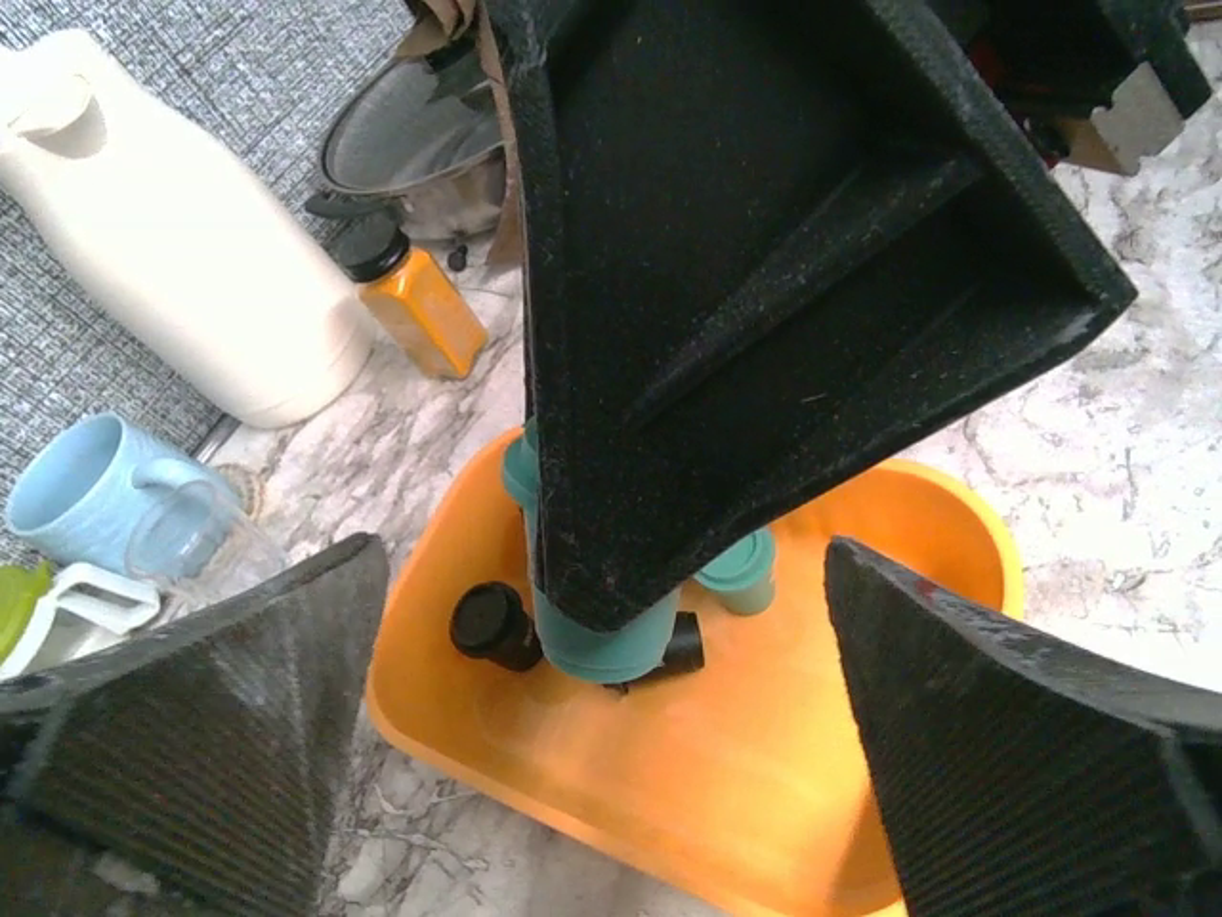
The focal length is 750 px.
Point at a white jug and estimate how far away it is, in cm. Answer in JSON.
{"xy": [159, 220], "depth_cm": 43.2}
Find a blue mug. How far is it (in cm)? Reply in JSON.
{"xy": [86, 507], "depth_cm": 42.7}
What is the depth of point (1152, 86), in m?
0.071
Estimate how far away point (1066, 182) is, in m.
0.411
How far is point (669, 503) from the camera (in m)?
0.102
